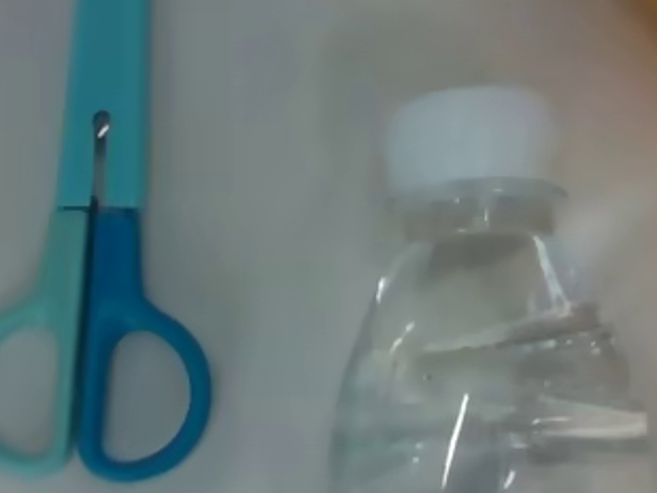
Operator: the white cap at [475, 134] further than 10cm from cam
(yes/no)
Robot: Yes.
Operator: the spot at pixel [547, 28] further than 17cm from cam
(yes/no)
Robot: Yes.
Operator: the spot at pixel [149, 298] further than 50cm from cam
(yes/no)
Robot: No.
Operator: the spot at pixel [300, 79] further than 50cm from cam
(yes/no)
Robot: No.
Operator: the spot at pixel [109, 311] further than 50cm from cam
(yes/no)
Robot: No.
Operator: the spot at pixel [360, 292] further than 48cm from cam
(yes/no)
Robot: No.
